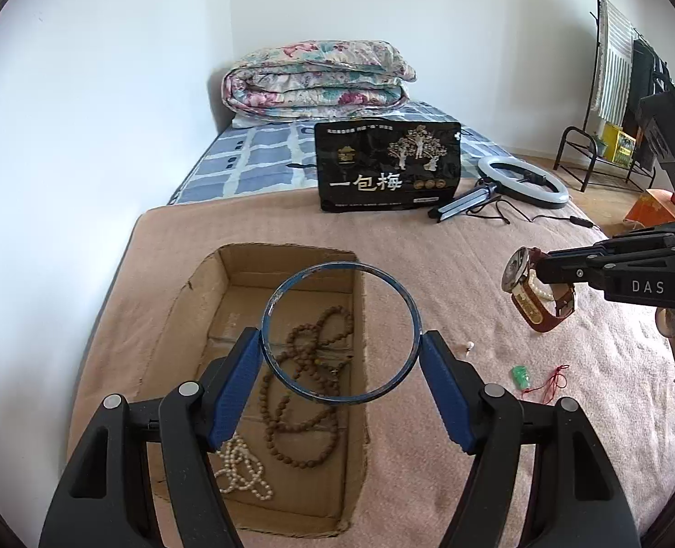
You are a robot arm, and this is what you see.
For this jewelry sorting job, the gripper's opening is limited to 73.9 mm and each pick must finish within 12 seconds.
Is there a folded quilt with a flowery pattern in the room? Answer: Yes, a folded floral quilt is in view.
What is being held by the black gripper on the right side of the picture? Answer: A wristwatch with a reddish-brown strap
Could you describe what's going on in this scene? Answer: Two black grippers are at work over a bed covered with a pinkish blanket, one holding a shiny bangle and the other a watch. Beaded strands lie in an open cardboard box below, with a small green trinket on a red cord off to the side. Further back are a black package, a ring-shaped light, bedding and a clothes rack.
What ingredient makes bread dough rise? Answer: Yeast
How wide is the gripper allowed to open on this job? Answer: 73.9 mm
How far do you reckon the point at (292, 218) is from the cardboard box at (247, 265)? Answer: 15.4 cm
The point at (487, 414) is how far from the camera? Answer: 6.6 cm
